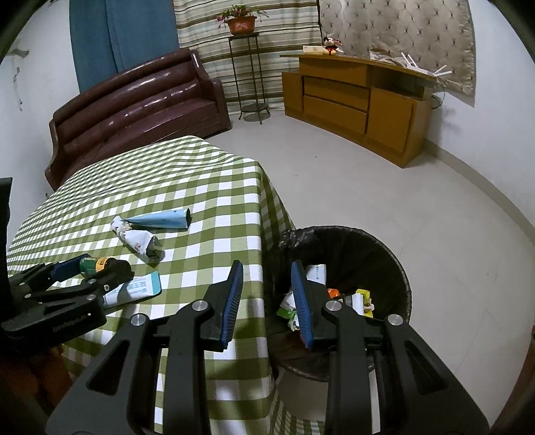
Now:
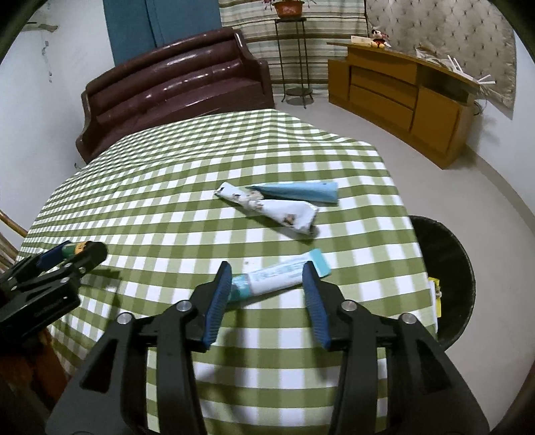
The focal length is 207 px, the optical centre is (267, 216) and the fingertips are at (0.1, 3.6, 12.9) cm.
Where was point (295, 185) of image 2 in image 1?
[156, 215]
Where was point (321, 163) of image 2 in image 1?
[190, 189]
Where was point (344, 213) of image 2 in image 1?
[189, 238]
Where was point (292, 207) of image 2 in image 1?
[139, 236]
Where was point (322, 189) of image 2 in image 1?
[173, 216]
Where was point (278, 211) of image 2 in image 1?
[132, 240]
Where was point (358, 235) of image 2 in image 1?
[192, 258]
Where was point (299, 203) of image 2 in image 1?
[143, 232]
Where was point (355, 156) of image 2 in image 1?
[226, 177]
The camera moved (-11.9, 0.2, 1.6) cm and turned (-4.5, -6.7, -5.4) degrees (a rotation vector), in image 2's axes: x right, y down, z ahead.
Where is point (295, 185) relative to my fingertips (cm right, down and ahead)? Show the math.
In image 1: (156, 215)
Lens distortion: too large to triangulate
Depth by eye ≈ 18.9 cm
Right of the camera = (x - centre x) · depth / focal length = (295 - 267) · 18.9 / 207 = 2.6 cm
Down from the camera = (y - centre y) · depth / focal length = (185 - 216) · 18.9 / 207 = -2.8 cm
From the fingertips = (right, down, depth) - fingertips = (2.6, -2.8, 18.9) - (0.1, 3.6, 12.9) = (2.5, -6.4, 6.0) cm
If I closed now, would that point be between the fingertips? no
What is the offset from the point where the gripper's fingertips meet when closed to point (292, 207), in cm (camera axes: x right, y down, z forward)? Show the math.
In image 1: (139, 236)
Lens distortion: too large to triangulate
Depth by eye ≈ 16.8 cm
Right of the camera = (x - centre x) · depth / focal length = (292 - 267) · 16.8 / 207 = 2.0 cm
Down from the camera = (y - centre y) · depth / focal length = (207 - 216) · 16.8 / 207 = -0.7 cm
From the fingertips = (right, down, depth) - fingertips = (2.0, -0.7, 16.8) - (0.1, 3.6, 12.9) = (1.9, -4.3, 3.9) cm
If I closed now, would that point be between the fingertips? no
